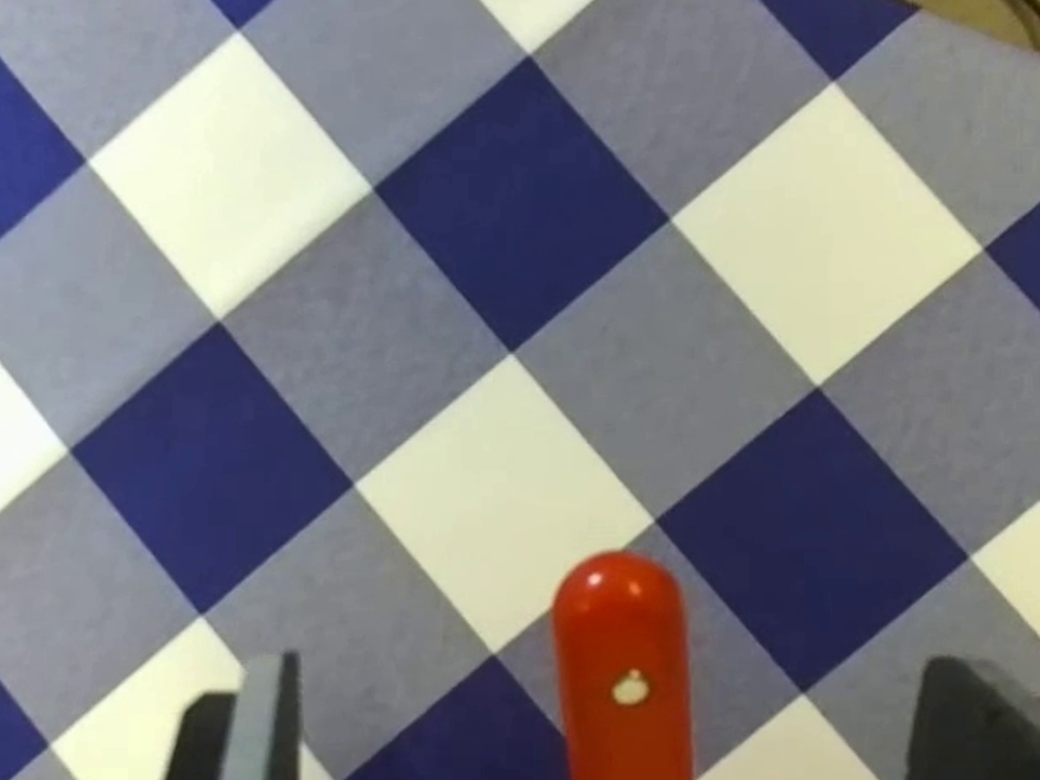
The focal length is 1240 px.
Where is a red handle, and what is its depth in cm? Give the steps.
Location: (615, 610)
Opposite edges: (570, 771), (693, 760)
Size in pixels = √((693 - 570)² + (771 - 760)²) = 123 px
True size ≈ 1.7 cm
Distance = focal length · true size / size in pixels = 1240 · 1.7 / 123 = 17.1 cm
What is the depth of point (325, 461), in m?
0.25
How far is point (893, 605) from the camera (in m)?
0.24
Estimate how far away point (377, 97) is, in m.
0.25
